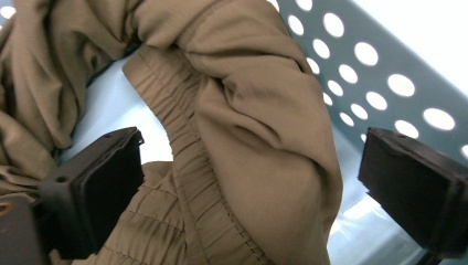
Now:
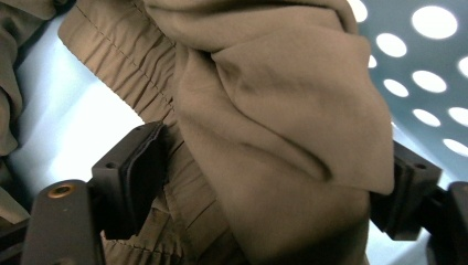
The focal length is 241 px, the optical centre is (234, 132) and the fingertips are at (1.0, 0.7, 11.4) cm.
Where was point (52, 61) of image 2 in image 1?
[112, 85]
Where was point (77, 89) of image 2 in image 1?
[126, 107]
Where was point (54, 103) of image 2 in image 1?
[106, 115]
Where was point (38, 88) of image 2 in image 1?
[96, 103]
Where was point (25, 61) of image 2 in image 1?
[92, 84]
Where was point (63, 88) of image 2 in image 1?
[116, 105]
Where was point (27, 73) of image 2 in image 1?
[92, 92]
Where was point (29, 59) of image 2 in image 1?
[95, 83]
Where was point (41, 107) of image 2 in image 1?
[95, 118]
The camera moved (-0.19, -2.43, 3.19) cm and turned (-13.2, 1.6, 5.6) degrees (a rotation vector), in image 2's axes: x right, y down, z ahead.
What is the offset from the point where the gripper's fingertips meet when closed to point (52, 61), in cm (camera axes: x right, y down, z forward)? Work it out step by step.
In image 1: (112, 85)
Lens distortion: small
Corrected for the turn = (112, 85) rotated by (13.2, -1.6, -5.6) degrees = (87, 36)
Disparity in x = 87 - 52 = 35 px
Pixels from centre = 87 - 234 = -147 px
Depth = (focal length · move right - pixels from centre · move ahead) / disparity = (241 · (-0.19) - (-147) · 3.19) / 35 = (-45.79 - (-468.93)) / 35 = 423.14 / 35 = 12.1 cm
Right of the camera ≈ -9.3 cm
Down from the camera ≈ -3.6 cm
Offset = (right, down, depth) - fingertips = (-9.3, -3.6, 12.1) - (1.0, 0.7, 11.4) = (-10.3, -4.3, 0.7) cm
If I closed now, would that point be between the fingertips? no
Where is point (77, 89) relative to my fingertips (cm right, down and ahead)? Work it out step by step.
In image 1: (126, 107)
Lens distortion: small
Corrected for the turn = (126, 107) rotated by (13.2, -1.6, -5.6) degrees = (108, 60)
Disparity in x = 108 - 77 = 31 px
Pixels from centre = 108 - 234 = -126 px
Depth = (focal length · move right - pixels from centre · move ahead) / disparity = (241 · (-0.19) - (-126) · 3.19) / 31 = (-45.79 - (-401.94)) / 31 = 356.15 / 31 = 11.5 cm
Right of the camera = (x - centre x) · depth / focal length = (77 - 234) · 11.5 / 241 = -7.5 cm
Down from the camera = (y - centre y) · depth / focal length = (89 - 132) · 11.5 / 241 = -2.1 cm
Offset = (right, down, depth) - fingertips = (-7.5, -2.1, 11.5) - (1.0, 0.7, 11.4) = (-8.5, -2.8, 0.1) cm
If I closed now, would that point be between the fingertips? no
